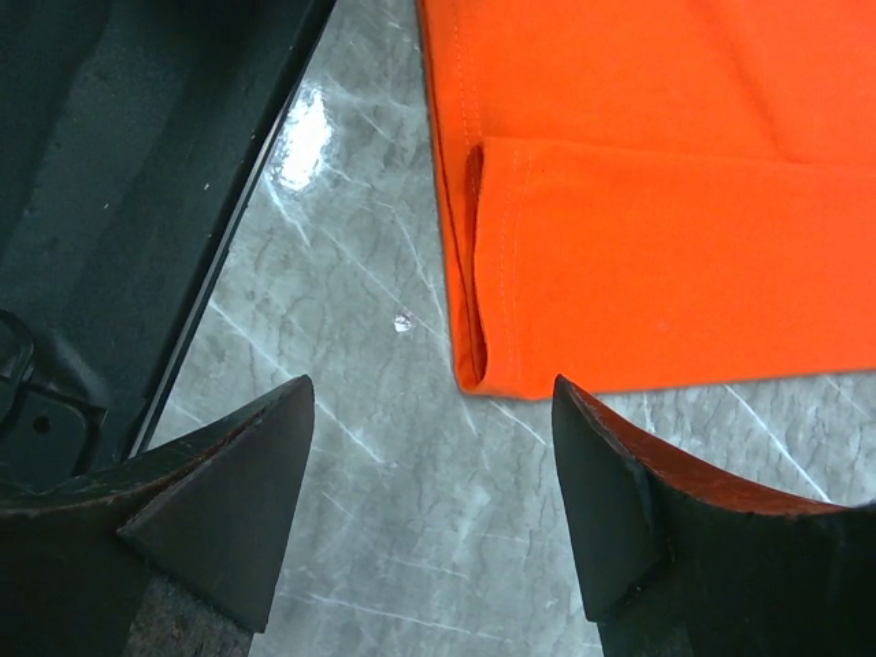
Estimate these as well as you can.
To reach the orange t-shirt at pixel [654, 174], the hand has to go right.
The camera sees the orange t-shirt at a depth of 23 cm.
